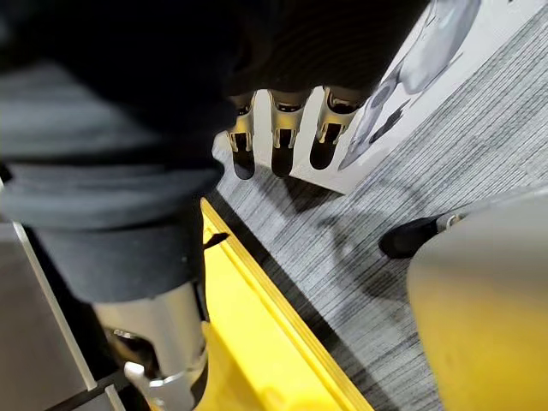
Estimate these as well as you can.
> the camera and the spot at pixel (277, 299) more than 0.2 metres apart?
yes
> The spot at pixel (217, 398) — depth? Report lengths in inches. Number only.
20.5
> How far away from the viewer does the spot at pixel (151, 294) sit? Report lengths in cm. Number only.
6.4
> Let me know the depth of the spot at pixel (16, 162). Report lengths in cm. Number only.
4.6
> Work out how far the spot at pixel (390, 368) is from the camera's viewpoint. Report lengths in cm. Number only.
57.7
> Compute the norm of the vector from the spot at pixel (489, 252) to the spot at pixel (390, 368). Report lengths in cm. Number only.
55.7
